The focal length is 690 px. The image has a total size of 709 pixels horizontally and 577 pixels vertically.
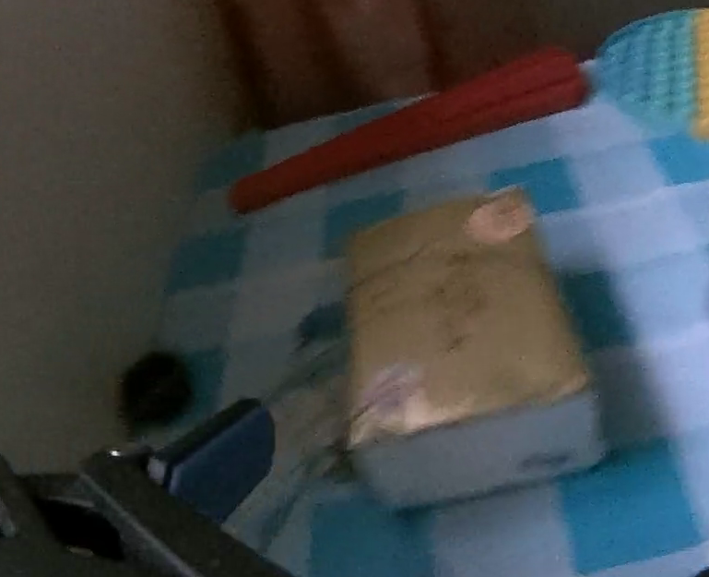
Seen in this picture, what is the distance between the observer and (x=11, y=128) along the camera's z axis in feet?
1.010

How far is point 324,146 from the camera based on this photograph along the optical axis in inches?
19.52

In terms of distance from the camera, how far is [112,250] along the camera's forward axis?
1.288ft

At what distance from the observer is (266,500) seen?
311mm

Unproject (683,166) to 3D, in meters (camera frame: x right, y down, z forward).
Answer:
(0.204, -0.076, 0.390)

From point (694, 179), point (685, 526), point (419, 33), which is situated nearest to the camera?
point (685, 526)

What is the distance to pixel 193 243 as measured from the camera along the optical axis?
0.481 metres

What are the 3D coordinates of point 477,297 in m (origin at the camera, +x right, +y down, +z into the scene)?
(0.050, 0.004, 0.279)

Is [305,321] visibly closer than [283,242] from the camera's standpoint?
Yes

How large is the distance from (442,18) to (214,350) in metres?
0.434

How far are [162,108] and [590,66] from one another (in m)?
0.331

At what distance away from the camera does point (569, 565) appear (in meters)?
0.244

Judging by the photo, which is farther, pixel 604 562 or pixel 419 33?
pixel 419 33

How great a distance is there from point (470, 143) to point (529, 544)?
11.70 inches

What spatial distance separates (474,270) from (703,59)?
1.035ft

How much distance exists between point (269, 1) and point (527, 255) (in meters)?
0.451

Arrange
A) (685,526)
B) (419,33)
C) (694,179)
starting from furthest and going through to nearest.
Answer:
(419,33)
(694,179)
(685,526)

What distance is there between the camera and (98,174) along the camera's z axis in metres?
0.390

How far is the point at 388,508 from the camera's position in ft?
0.948

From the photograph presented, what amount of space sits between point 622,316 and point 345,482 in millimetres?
158

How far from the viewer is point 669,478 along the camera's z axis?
0.836 ft

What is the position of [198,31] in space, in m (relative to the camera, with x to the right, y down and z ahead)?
(-0.146, -0.222, 0.572)

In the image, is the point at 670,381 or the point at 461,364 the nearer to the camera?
the point at 461,364
